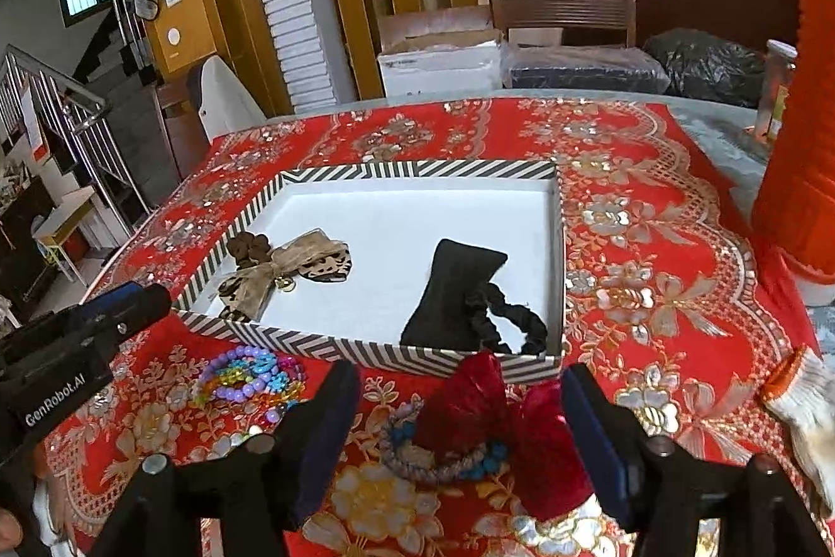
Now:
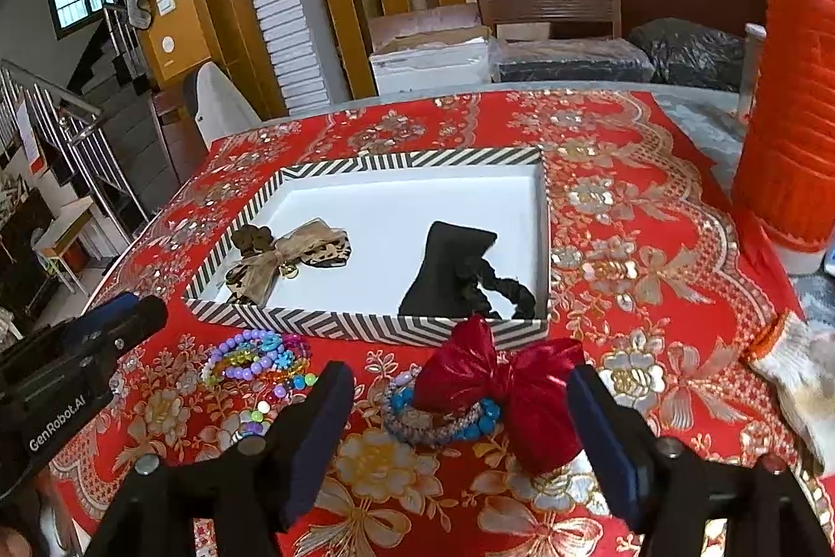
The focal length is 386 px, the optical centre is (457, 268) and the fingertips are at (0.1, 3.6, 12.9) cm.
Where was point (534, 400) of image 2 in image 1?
[542, 438]
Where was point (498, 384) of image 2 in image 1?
[506, 421]
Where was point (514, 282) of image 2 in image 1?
[525, 309]
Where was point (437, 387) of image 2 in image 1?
[440, 420]
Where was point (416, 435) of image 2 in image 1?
[417, 474]
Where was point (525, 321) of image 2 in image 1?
[538, 358]
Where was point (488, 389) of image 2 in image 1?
[494, 427]
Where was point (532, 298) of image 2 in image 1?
[544, 328]
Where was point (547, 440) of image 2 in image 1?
[555, 482]
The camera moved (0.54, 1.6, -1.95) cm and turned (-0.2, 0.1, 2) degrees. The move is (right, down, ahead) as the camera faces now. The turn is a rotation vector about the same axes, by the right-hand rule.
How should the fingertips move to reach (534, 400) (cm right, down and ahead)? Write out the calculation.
Same point in image 1: (542, 438)
Lens distortion: too large to triangulate
Estimated depth ≈ 20.6 cm
Right of the camera ≈ 4.3 cm
Down from the camera ≈ 7.5 cm
From the fingertips = (right, down, depth) − fingertips = (4.3, 7.5, 20.6) − (0.1, 3.6, 12.9) = (4.2, 3.9, 7.7) cm
Between the fingers? no
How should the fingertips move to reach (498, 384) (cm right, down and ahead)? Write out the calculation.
Same point in image 1: (506, 421)
Lens distortion: too large to triangulate
Estimated depth ≈ 21.4 cm
Right of the camera ≈ 2.4 cm
Down from the camera ≈ 6.7 cm
From the fingertips = (right, down, depth) − fingertips = (2.4, 6.7, 21.4) − (0.1, 3.6, 12.9) = (2.3, 3.1, 8.5) cm
Between the fingers? no
